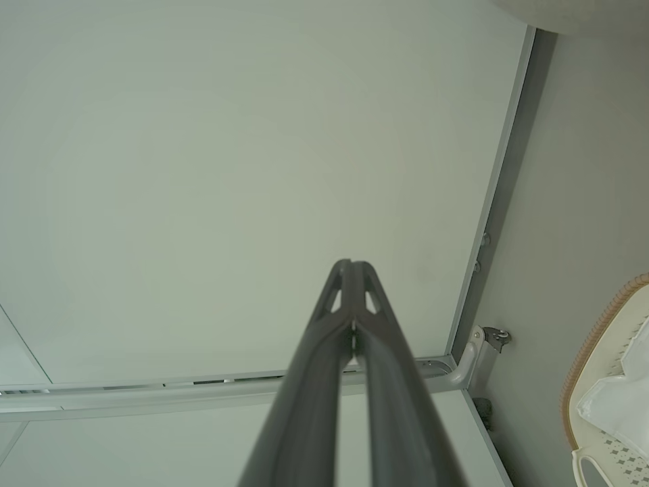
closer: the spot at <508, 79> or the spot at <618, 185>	the spot at <618, 185>
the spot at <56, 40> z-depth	59.7 centimetres
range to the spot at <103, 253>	80.1 centimetres
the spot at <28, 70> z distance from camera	61.3 centimetres
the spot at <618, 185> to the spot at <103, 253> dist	106.3 centimetres
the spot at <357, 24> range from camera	61.8 centimetres
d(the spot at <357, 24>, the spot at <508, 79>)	31.9 centimetres
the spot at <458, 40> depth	63.1 centimetres
